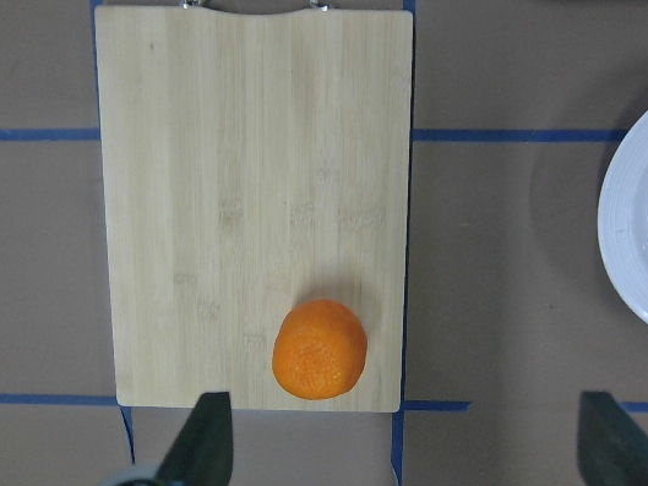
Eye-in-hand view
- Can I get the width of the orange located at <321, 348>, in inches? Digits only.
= 2.8
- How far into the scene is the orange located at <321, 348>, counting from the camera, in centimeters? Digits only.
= 41.4
